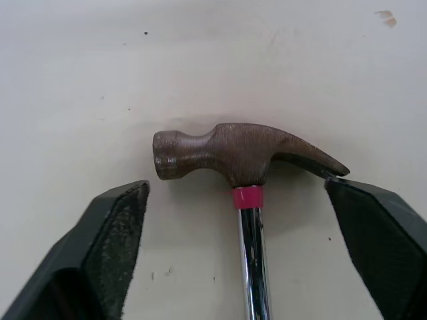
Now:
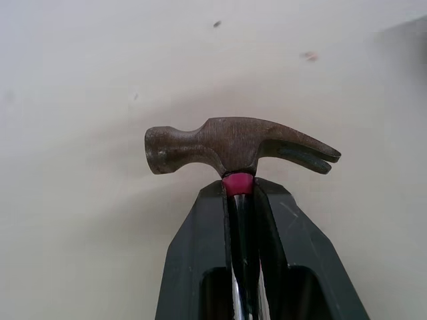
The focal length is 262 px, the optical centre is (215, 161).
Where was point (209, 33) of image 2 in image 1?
out of view
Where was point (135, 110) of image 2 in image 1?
[166, 34]
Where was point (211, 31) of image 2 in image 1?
out of view
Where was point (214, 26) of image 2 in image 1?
out of view
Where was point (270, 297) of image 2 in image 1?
on the gripper
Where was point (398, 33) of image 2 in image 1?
out of view
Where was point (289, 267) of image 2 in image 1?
on the gripper
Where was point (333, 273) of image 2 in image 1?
on the gripper
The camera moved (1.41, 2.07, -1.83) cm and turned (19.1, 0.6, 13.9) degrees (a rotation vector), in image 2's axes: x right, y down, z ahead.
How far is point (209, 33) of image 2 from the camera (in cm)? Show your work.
Same point in image 1: out of view, so can't triangulate
Depth ≈ 19.3 cm
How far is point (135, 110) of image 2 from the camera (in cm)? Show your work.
Same point in image 1: (166, 34)
Lens distortion: small
With the camera's turn undone = (166, 34) rotated by (-19.1, -0.6, -13.9) degrees = (151, 143)
Disparity in y = 143 − 110 = 33 px
Pixels from centre = 143 − 161 = -18 px
Depth = (focal length × move down − pixels from centre × move ahead) ÷ disparity = (262 × 2.07 − (-18) × (-1.83)) ÷ 33 = (542.34 − 32.94) ÷ 33 = 509.4 ÷ 33 = 15.4 cm
